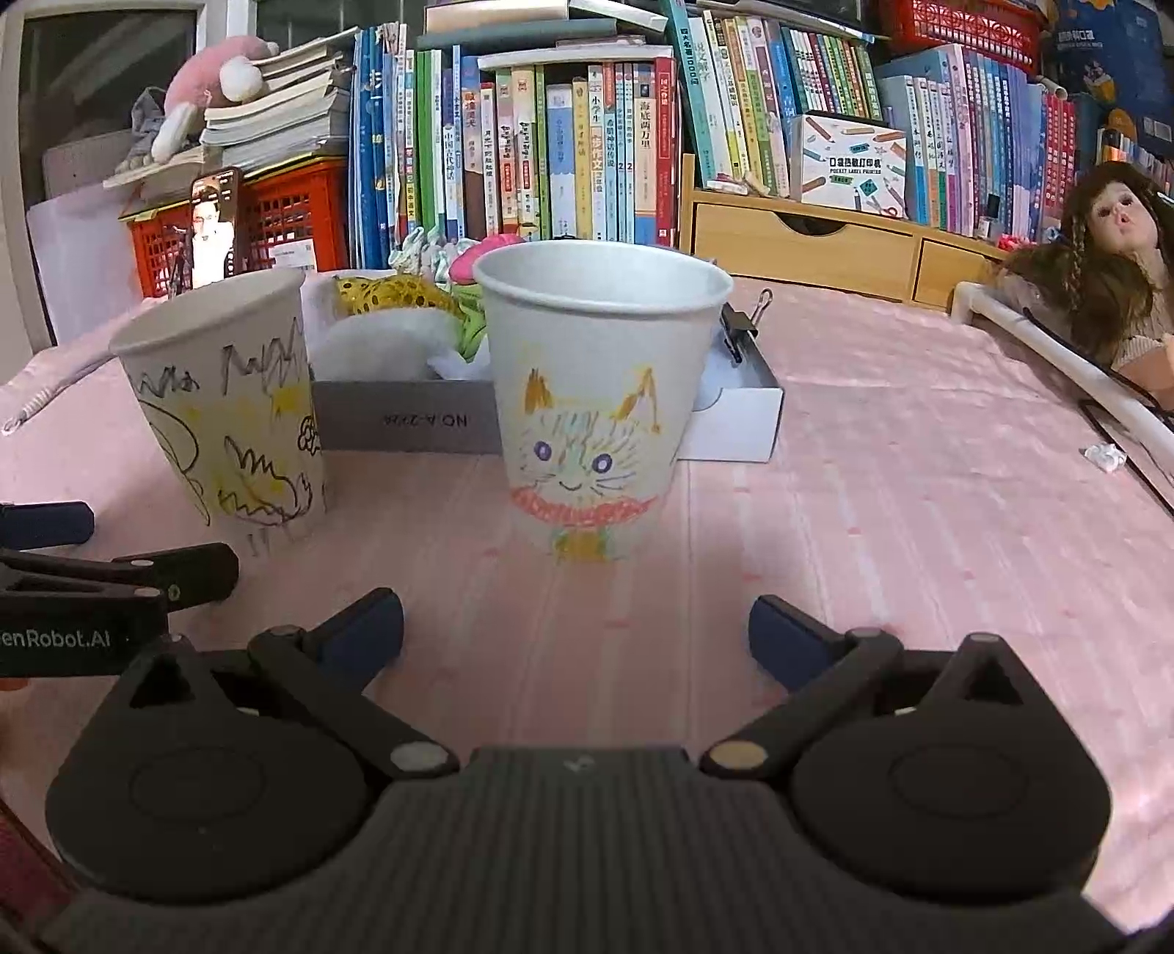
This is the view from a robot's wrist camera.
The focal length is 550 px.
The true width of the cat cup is 5.9 centimeters.
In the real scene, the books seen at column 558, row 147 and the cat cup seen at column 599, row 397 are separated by 49.8 centimeters, point to point.
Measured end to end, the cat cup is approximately 10.1 centimeters.
